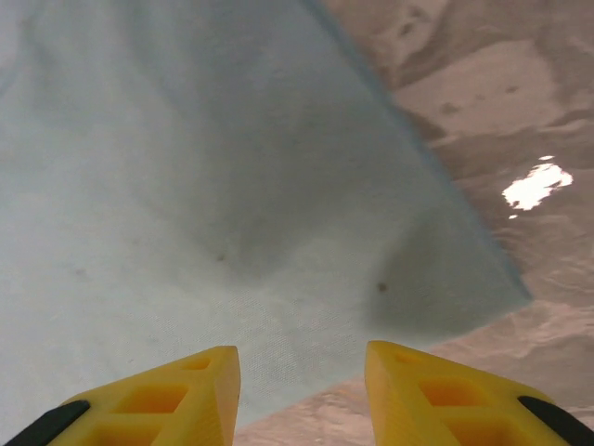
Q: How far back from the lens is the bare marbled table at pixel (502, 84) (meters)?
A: The camera is 0.08 meters from the bare marbled table at pixel (502, 84).
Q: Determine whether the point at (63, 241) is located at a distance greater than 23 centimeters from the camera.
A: No.
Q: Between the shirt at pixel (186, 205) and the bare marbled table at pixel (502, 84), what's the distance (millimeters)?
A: approx 87 millimeters
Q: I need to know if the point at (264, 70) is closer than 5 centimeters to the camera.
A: No.
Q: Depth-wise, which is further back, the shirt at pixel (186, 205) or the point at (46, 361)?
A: I'd go with the point at (46, 361).
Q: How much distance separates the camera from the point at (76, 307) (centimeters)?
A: That's 13 centimeters.
